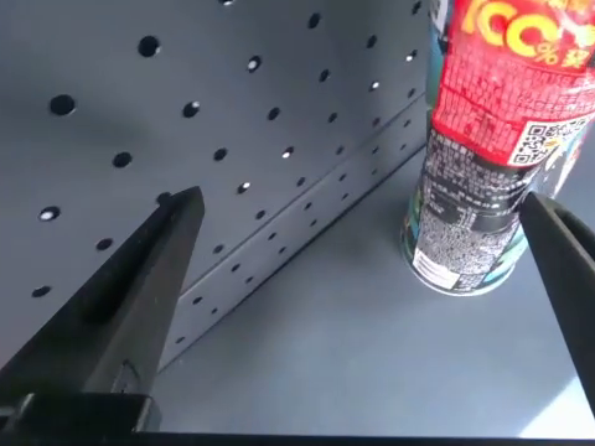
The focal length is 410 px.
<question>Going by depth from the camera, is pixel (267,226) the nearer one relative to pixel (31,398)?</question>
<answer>no</answer>
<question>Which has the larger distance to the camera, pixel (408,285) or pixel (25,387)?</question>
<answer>pixel (408,285)</answer>
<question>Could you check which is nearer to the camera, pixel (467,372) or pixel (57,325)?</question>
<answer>pixel (57,325)</answer>
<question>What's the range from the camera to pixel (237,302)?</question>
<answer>9.4 inches</answer>
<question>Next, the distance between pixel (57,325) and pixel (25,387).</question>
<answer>0.5 inches</answer>
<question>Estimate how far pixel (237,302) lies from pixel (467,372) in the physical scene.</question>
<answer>5.2 inches</answer>
